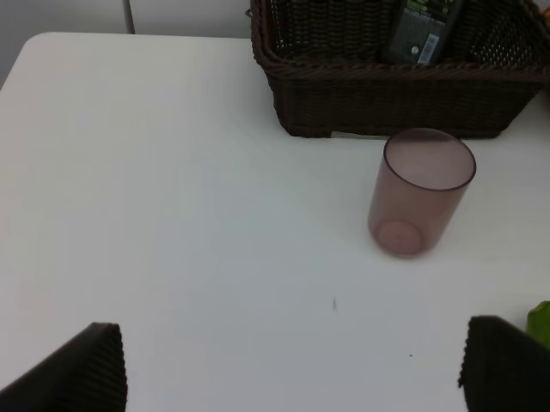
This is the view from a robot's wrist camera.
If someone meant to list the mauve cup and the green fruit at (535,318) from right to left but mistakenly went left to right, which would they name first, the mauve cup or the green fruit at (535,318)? the mauve cup
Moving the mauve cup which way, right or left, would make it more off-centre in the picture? right
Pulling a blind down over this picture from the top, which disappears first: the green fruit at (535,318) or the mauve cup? the mauve cup
